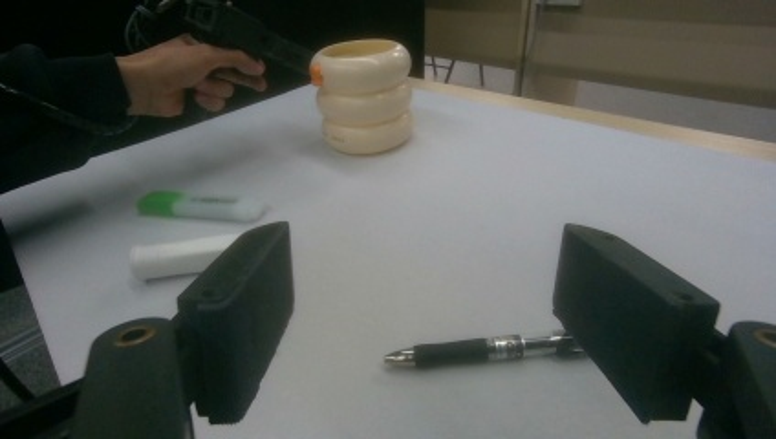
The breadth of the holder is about 9.5 centimeters.
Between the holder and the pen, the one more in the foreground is the pen.
